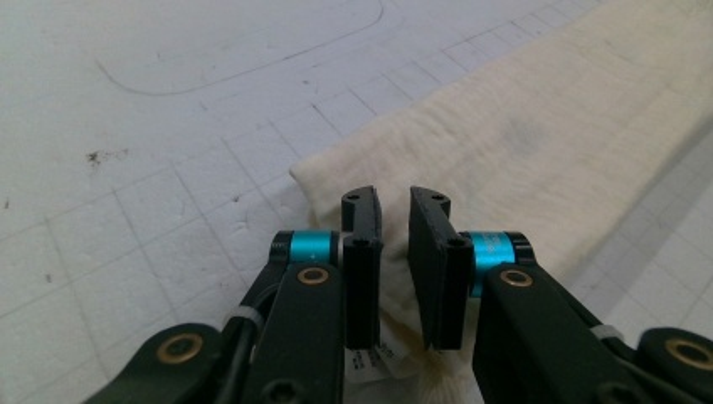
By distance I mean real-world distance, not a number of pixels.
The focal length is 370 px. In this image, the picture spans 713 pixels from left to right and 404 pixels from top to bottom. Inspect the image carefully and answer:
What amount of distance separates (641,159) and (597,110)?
0.101 ft

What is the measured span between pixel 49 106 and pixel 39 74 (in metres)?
0.021

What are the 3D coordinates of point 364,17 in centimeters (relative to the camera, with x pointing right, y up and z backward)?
(0.5, 9.7, -19.2)

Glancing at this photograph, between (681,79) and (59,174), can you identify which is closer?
(59,174)

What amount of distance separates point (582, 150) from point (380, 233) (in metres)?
0.114

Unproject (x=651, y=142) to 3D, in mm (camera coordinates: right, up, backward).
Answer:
(132, 26, -161)

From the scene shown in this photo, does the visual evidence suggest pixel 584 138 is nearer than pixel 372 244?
No

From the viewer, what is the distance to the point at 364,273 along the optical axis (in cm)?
7.5

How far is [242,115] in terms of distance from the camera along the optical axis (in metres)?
0.144

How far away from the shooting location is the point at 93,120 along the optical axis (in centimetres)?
13.4

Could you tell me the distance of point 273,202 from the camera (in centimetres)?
12.3

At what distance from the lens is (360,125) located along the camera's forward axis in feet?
0.484

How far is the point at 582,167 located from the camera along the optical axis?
0.457 feet

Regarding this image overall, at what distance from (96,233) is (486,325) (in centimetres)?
11.2

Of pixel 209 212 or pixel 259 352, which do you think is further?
pixel 209 212

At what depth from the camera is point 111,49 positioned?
0.514 ft

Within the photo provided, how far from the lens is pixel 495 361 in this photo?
67 mm

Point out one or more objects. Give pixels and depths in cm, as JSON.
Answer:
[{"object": "cloth", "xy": [538, 143], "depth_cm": 14.8}]
